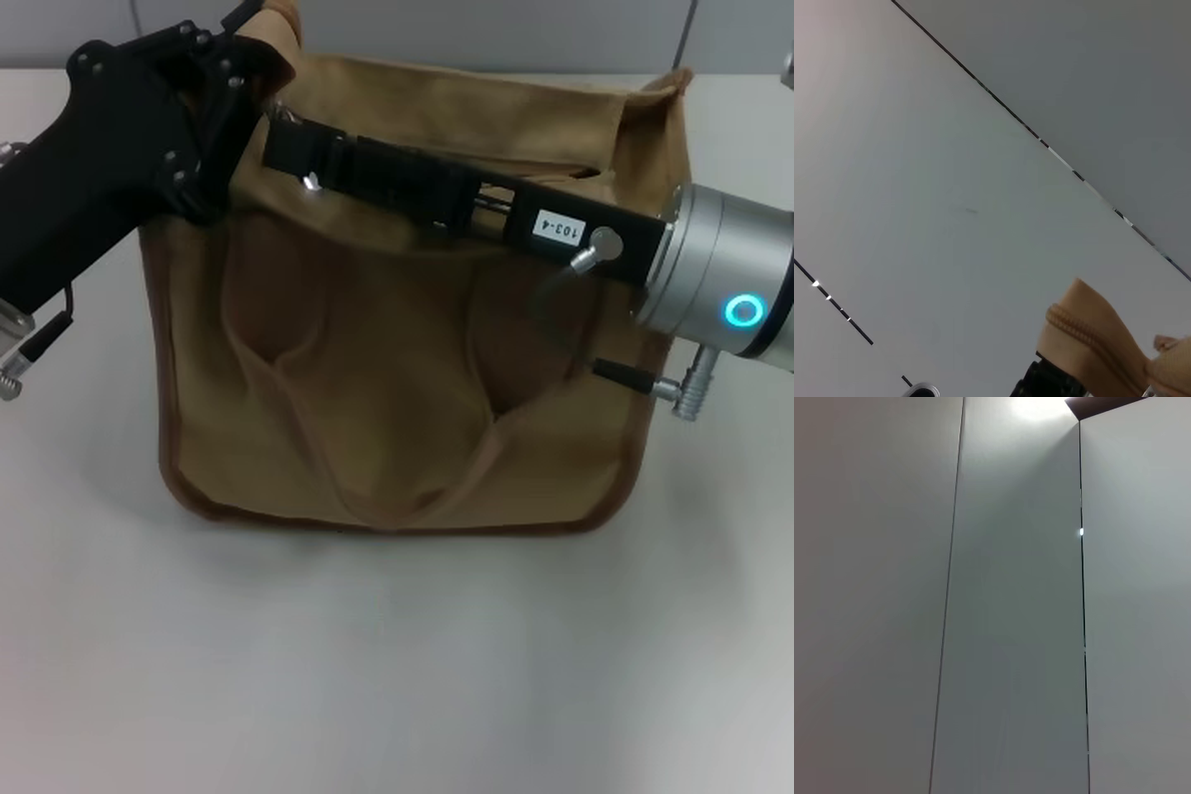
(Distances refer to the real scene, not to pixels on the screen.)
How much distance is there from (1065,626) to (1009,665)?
0.197 meters

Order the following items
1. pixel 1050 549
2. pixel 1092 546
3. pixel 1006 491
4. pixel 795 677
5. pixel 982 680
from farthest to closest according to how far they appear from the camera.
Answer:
pixel 1092 546 → pixel 1050 549 → pixel 1006 491 → pixel 982 680 → pixel 795 677

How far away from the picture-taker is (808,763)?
41.0cm

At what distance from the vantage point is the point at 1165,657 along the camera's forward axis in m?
0.818

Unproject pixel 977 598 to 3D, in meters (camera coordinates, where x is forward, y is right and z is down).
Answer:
(0.638, -0.019, 0.004)

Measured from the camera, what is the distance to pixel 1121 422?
39.55 inches

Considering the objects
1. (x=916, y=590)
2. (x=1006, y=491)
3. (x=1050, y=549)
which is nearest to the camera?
(x=916, y=590)

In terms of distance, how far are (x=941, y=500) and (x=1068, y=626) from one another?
0.354 metres

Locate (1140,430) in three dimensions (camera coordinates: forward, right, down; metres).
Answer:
(0.973, 0.281, -0.315)

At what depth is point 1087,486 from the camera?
3.313ft

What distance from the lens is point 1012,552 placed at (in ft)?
2.415

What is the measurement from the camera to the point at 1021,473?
2.614ft

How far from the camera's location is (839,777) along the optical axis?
43.1 centimetres

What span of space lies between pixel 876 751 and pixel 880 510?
23.8cm

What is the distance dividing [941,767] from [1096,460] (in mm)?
711

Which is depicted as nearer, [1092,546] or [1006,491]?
[1006,491]

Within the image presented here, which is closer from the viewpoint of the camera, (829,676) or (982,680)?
(829,676)

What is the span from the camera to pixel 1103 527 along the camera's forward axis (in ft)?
3.146

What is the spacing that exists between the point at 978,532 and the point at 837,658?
28.4cm

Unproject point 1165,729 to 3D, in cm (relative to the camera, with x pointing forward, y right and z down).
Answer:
(78.6, 26.7, 20.6)

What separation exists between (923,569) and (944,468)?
14.4cm

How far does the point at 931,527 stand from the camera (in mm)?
583
